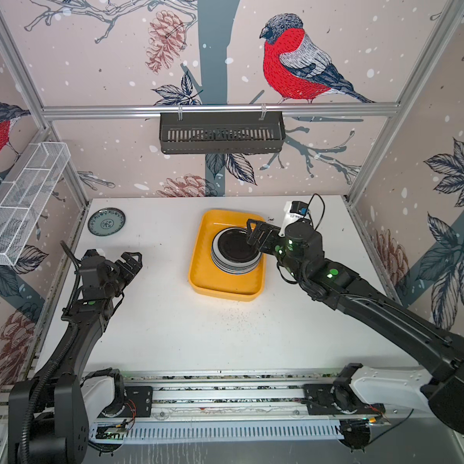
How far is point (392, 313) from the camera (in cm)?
47.3
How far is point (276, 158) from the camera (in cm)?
112.8
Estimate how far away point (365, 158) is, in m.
1.108
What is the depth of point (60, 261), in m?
1.090
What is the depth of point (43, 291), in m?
0.980
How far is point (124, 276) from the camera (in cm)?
77.2
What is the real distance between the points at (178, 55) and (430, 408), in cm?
99.8
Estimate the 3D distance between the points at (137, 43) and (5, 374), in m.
1.014
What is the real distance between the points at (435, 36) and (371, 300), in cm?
79.0
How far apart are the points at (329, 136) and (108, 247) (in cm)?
94.5
